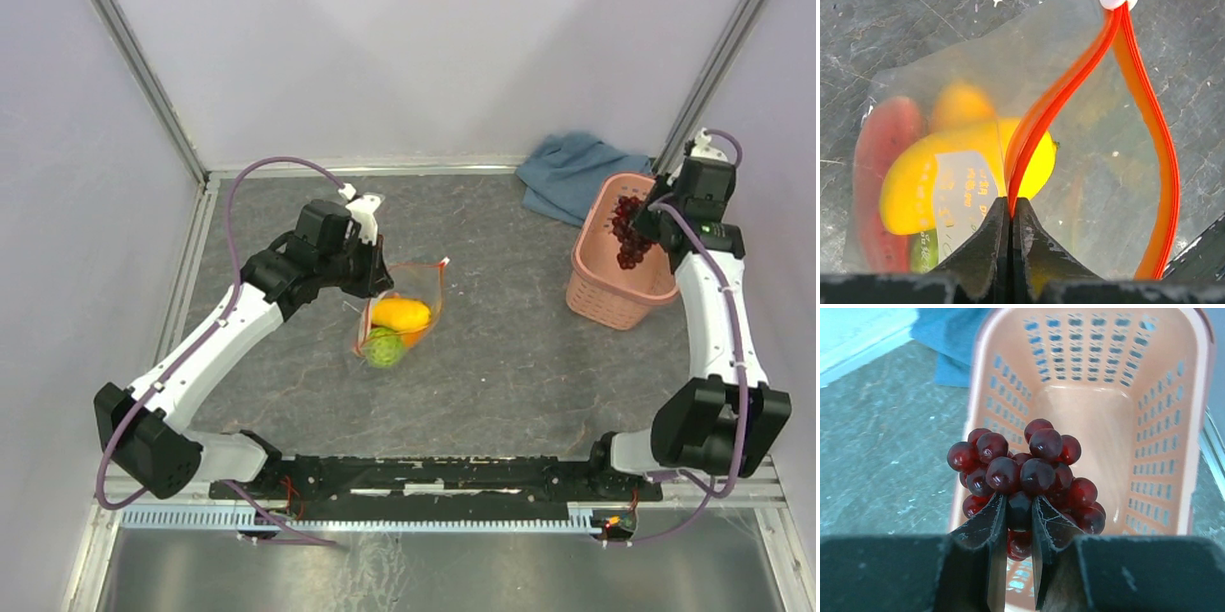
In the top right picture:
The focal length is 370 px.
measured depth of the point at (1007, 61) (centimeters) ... 37
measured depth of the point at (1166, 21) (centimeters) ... 43
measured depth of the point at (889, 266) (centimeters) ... 32
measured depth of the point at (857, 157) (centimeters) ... 32
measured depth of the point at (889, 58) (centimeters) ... 33
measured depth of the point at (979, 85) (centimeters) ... 36
